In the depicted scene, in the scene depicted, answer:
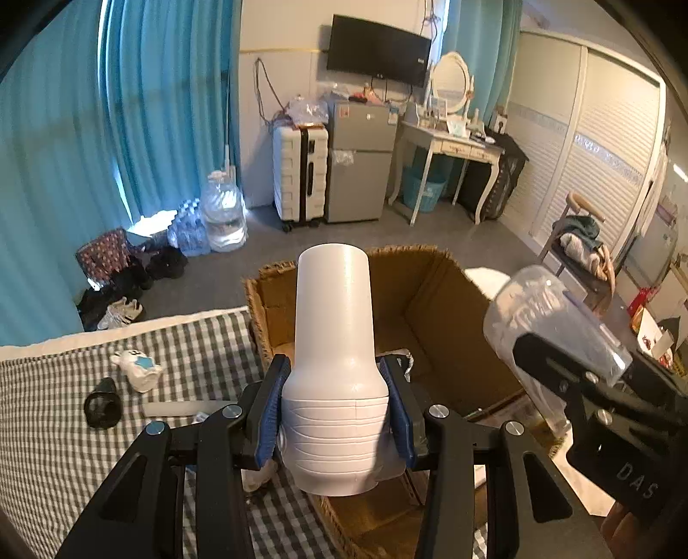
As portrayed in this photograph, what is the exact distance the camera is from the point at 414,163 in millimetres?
1681

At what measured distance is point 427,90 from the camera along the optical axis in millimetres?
1380

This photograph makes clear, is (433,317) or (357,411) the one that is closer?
(357,411)

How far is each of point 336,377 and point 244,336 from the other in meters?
0.300

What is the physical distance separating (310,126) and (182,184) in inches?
40.28

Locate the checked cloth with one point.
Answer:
(51, 429)

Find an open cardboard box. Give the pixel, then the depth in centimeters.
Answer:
(434, 301), 32.3 centimeters

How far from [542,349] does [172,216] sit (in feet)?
6.837

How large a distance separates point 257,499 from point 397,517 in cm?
15.5

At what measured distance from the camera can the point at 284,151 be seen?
4.056 ft

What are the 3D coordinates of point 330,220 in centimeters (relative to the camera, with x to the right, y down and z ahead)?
(-2.4, -47.8, 168.0)

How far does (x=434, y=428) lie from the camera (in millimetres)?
69

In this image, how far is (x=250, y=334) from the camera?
1.181 ft

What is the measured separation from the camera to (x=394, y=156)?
5.614ft

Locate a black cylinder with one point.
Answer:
(101, 404)

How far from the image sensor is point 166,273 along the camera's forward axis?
1.234 meters

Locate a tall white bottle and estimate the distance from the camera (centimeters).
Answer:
[333, 344], 9.3 centimeters

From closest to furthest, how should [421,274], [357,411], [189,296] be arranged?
[357,411]
[421,274]
[189,296]

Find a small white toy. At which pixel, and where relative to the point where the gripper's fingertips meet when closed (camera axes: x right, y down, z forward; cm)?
(137, 369), offset (-24.9, 6.1, 12.8)

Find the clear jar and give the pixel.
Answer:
(546, 318)

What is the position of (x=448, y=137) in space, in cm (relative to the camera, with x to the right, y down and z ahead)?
(73.5, -100.4, 136.2)

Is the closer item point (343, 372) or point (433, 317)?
point (343, 372)

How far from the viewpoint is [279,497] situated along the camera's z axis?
0.224m
